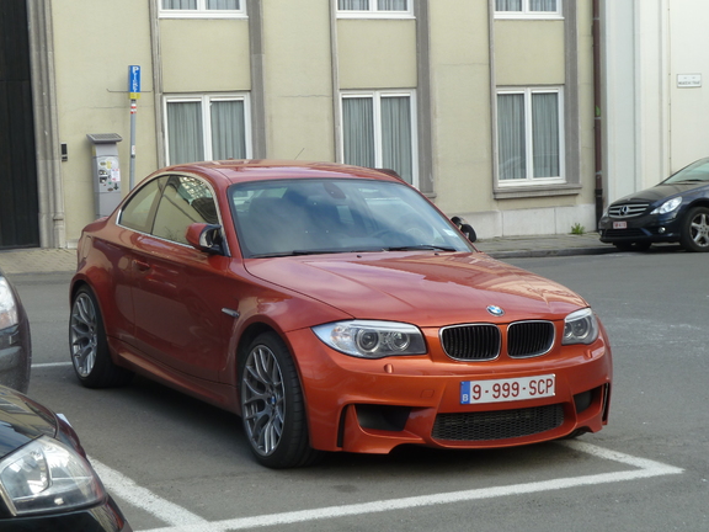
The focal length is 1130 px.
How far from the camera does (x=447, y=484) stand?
5.45 m

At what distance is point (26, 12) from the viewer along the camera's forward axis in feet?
64.3

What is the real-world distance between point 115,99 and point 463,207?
24.2ft

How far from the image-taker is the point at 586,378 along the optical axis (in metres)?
5.75

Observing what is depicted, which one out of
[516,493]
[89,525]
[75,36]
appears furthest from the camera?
[75,36]

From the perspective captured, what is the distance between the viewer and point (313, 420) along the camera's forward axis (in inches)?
214

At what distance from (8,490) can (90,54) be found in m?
18.1

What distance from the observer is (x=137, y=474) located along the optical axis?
5.66m

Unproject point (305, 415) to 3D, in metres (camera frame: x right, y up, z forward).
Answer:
(-0.24, -0.72, 5.49)

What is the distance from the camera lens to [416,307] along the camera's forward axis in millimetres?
5483

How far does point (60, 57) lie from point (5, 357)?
15328mm

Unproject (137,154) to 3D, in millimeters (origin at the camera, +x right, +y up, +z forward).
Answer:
(-3912, 2006, 20432)

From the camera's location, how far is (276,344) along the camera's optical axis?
18.4 feet

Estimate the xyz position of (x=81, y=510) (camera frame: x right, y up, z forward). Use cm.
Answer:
(-68, -61, 281)

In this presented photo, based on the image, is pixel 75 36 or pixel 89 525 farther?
pixel 75 36

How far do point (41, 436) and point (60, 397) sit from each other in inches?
192

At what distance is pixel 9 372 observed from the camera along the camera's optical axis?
5245mm

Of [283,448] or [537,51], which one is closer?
[283,448]

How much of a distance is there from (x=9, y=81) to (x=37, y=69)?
558mm

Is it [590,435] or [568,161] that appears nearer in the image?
[590,435]

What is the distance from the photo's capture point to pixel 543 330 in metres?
5.67

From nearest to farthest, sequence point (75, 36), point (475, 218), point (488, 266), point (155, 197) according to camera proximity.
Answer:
1. point (488, 266)
2. point (155, 197)
3. point (75, 36)
4. point (475, 218)

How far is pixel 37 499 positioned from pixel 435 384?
2.84 m
